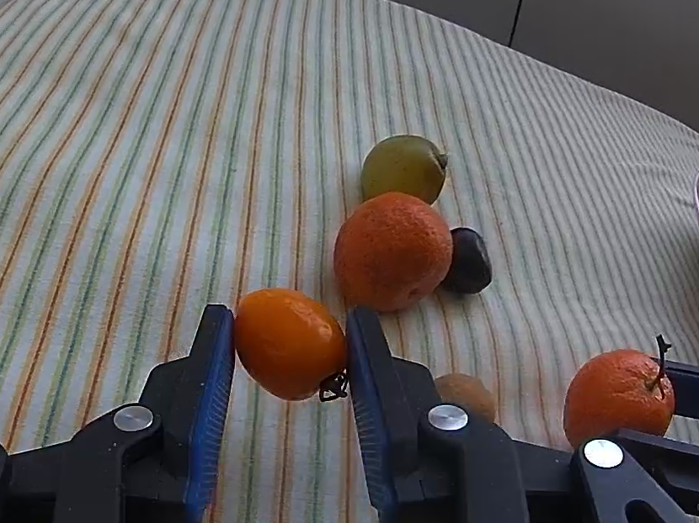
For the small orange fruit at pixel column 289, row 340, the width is 0.9 inches.
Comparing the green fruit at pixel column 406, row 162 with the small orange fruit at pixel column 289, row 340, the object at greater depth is the green fruit.
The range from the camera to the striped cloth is 7.8 inches.
